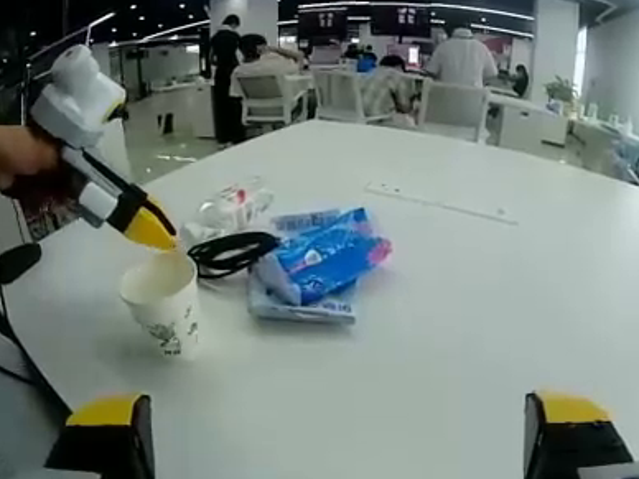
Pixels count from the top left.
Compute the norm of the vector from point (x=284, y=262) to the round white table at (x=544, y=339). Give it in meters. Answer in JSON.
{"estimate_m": 0.283}
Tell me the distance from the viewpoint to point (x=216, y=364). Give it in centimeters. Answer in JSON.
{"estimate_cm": 28.6}
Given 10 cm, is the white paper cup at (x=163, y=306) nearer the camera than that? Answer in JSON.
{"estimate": false}
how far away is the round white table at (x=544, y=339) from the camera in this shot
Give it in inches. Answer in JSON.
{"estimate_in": 11.5}
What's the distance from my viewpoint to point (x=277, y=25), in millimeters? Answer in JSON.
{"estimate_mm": 5565}
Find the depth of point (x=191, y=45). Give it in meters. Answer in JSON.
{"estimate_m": 5.149}
